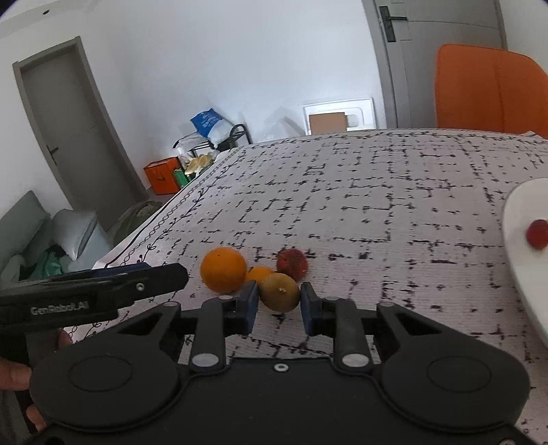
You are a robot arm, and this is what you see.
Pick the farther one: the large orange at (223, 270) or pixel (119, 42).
Pixel (119, 42).
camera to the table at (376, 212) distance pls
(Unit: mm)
228 millimeters.
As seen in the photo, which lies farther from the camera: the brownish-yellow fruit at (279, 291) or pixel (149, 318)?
The brownish-yellow fruit at (279, 291).
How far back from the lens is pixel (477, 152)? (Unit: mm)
260 millimeters.
